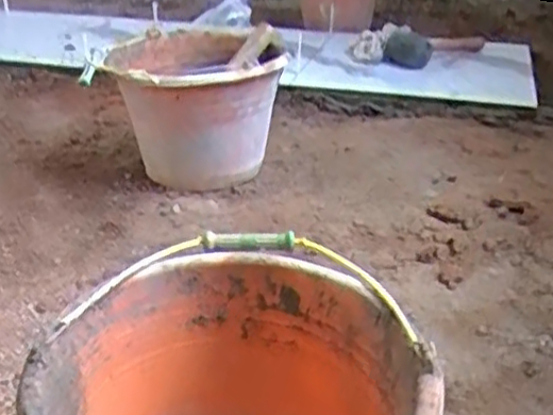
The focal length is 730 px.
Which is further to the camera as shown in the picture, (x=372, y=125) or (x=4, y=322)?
(x=372, y=125)

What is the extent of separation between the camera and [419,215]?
3.450 feet

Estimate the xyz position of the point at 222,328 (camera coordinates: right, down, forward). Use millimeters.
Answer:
(-46, 104, 624)

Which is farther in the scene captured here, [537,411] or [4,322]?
[4,322]

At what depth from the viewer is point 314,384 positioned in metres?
0.596

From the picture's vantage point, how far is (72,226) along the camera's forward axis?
99.8cm

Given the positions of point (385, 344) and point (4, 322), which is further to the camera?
point (4, 322)

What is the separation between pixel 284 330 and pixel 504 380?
28.6cm

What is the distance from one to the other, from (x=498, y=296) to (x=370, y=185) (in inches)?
12.05

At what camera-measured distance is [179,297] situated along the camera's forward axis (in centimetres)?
60.6

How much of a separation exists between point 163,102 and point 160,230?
19.0 centimetres

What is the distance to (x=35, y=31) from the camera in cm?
170.7

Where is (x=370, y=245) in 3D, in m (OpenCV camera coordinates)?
(0.126, 0.051, 0.980)

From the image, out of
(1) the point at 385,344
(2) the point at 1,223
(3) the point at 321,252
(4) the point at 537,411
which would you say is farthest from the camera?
(2) the point at 1,223

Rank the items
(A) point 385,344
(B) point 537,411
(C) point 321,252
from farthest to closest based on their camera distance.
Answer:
(B) point 537,411
(C) point 321,252
(A) point 385,344

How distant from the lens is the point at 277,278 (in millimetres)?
603

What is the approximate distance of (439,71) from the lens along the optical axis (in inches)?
53.53

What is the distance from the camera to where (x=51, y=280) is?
2.932 feet

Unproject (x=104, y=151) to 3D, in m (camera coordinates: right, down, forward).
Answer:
(-0.290, -0.094, 1.218)

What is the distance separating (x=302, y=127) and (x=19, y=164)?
0.495 metres

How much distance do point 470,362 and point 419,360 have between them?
30.6cm

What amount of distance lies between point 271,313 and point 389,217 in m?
0.467

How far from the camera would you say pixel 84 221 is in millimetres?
1009
